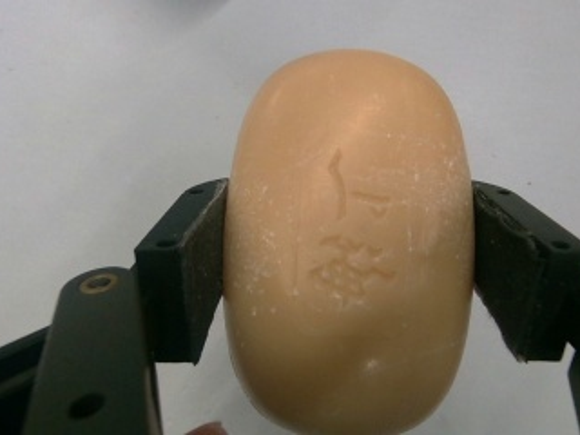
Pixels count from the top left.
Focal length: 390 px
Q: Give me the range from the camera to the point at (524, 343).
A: Roughly 0.073 meters.
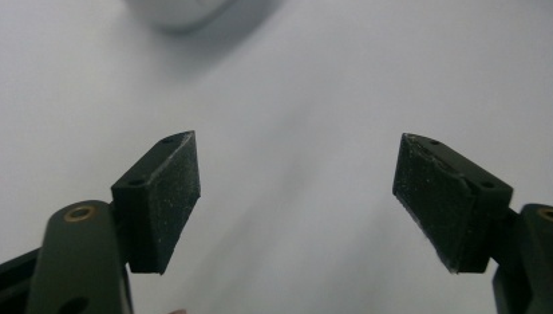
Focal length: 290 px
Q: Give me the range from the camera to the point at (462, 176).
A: Roughly 0.077 meters.
